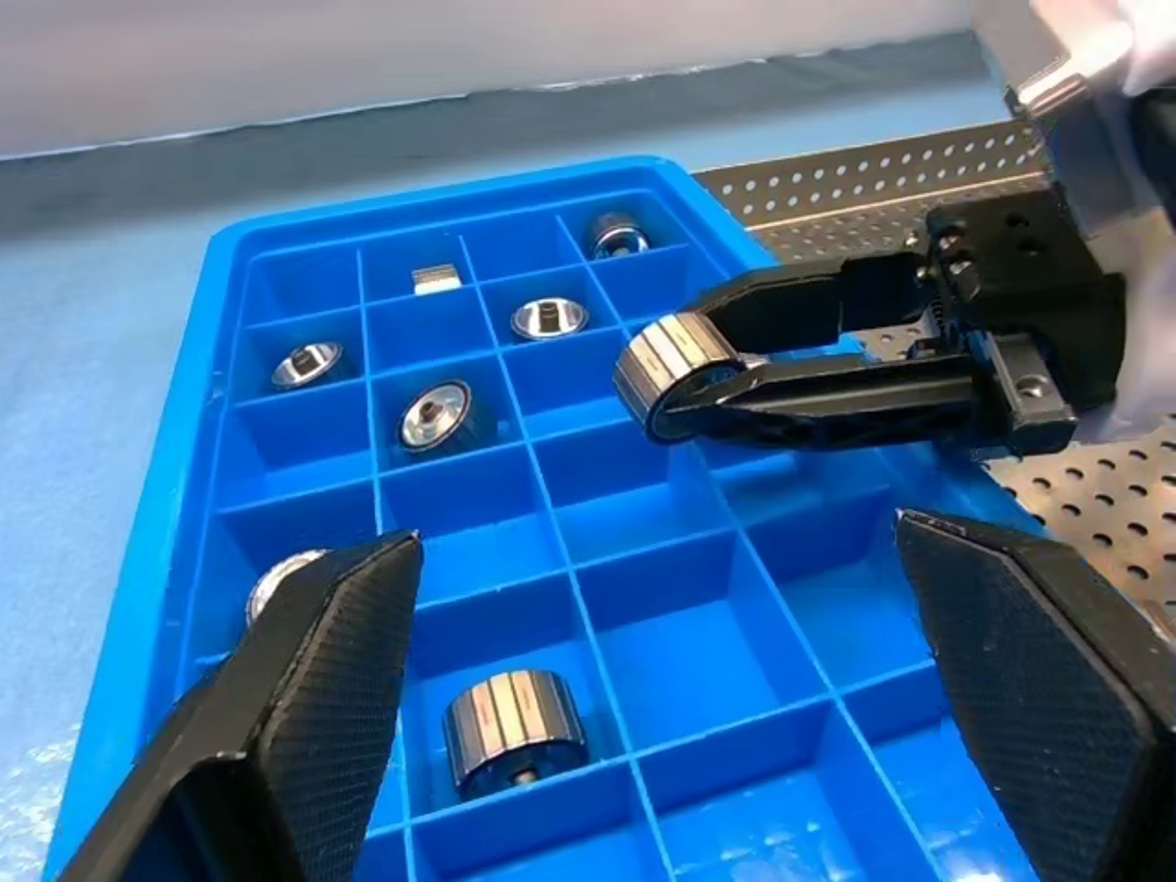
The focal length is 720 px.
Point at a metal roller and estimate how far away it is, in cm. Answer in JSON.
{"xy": [680, 353], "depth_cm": 18.7}
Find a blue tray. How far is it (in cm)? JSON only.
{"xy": [717, 598], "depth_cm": 22.3}
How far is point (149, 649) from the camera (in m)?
0.167
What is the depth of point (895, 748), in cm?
18.7
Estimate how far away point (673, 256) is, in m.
0.323
